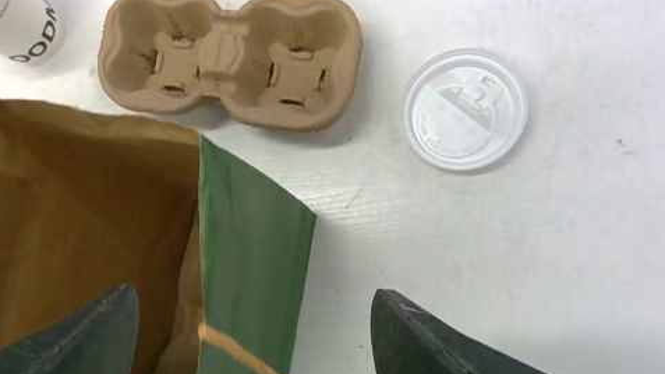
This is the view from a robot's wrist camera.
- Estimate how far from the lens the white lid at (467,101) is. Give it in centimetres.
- It's roughly 42.5 centimetres from the lens.
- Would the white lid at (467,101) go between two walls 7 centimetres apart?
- No.
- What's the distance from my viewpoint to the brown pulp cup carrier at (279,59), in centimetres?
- Around 45.9 centimetres.
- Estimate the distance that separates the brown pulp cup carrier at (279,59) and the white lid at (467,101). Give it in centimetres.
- Roughly 15.5 centimetres in a straight line.
